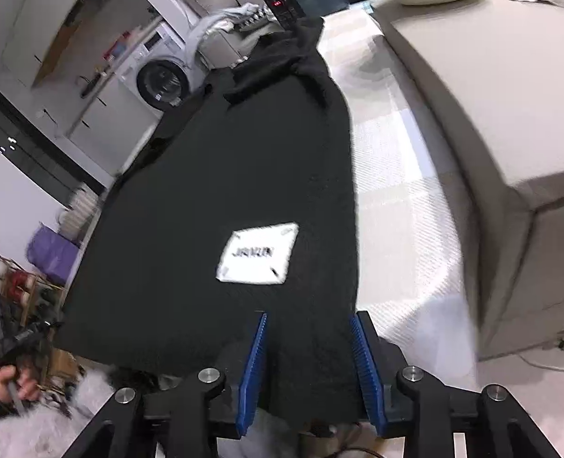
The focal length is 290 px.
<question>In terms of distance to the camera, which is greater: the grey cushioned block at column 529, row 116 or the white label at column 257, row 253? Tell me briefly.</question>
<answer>Probably the white label.</answer>
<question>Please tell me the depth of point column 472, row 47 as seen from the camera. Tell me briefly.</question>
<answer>Close to 12.7 cm.</answer>
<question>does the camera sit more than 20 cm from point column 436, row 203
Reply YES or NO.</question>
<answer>NO</answer>
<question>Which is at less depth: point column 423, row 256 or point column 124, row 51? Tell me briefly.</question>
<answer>Point column 423, row 256, it seems.</answer>
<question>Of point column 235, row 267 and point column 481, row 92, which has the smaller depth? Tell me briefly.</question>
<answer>The nearer one is point column 481, row 92.</answer>
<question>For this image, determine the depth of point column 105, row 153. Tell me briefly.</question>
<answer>Approximately 312.3 cm.</answer>
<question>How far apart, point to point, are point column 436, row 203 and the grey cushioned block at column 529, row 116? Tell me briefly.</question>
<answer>Best guess: 7.6 cm.</answer>
